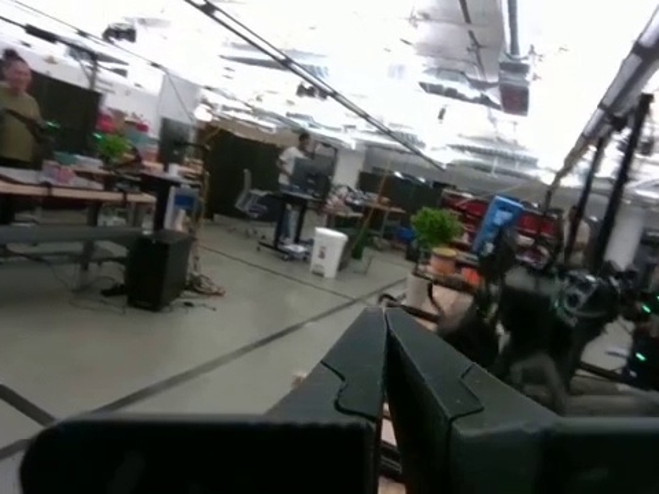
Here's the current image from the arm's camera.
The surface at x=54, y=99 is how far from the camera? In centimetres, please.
430.8 centimetres.

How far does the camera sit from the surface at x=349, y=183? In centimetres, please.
608.3 centimetres.

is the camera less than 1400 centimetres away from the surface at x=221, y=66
Yes.

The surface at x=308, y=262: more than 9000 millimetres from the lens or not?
No.

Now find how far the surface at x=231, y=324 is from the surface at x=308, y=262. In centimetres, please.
289.5 centimetres.

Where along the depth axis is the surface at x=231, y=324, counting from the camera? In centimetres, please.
371.2 centimetres.

